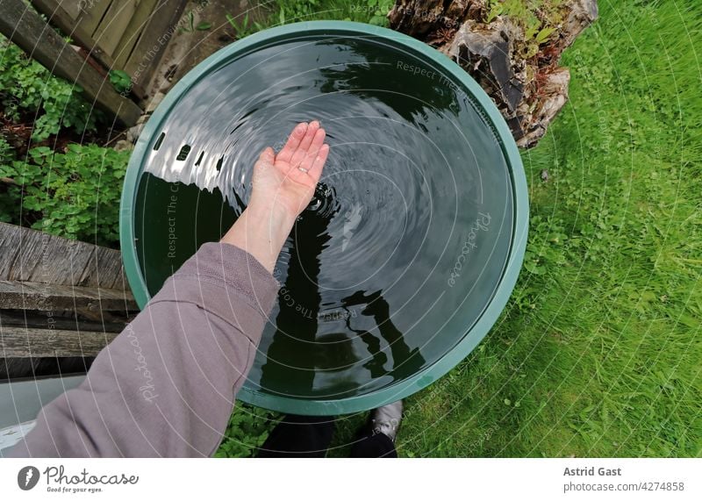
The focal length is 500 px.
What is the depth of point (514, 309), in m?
1.228
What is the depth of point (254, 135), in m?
1.065
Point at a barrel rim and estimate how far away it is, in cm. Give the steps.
Location: (477, 102)
Edge pixels: (182, 77), (488, 330)
Span in the image = sqrt((488 - 182)^2 + (330 - 77)^2) = 397 px
Actual span ≈ 73.6 cm
Distance from the camera = focal length * actual span / span in the image = 500 * 73.6 / 397 = 92.7 cm
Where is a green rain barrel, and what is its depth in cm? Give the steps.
Location: (362, 218)
Edge pixels: (187, 77), (485, 333)
Span in the image = sqrt((485 - 187)^2 + (333 - 77)^2) = 393 px
Actual span ≈ 80.6 cm
Distance from the camera = focal length * actual span / span in the image = 500 * 80.6 / 393 = 102.5 cm
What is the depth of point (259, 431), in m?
1.148
